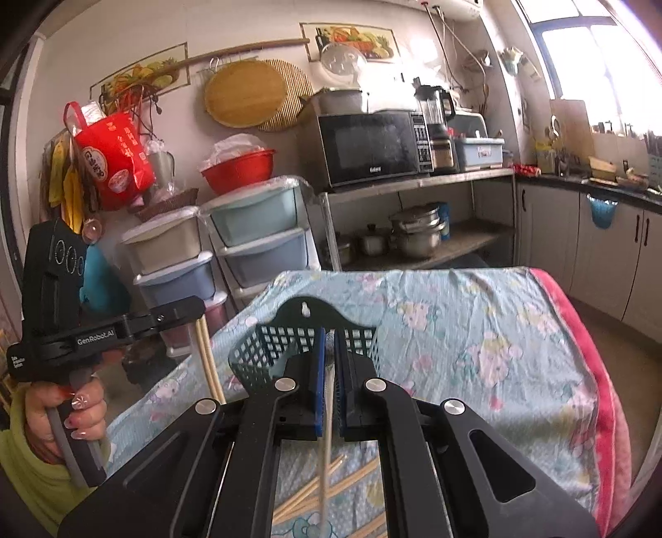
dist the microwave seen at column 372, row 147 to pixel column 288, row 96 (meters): 0.504
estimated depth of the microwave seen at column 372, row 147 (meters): 0.829
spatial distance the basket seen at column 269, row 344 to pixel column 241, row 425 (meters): 0.302
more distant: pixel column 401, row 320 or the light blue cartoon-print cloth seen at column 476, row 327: pixel column 401, row 320
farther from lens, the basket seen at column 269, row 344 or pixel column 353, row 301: pixel column 353, row 301
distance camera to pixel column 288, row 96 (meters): 0.948
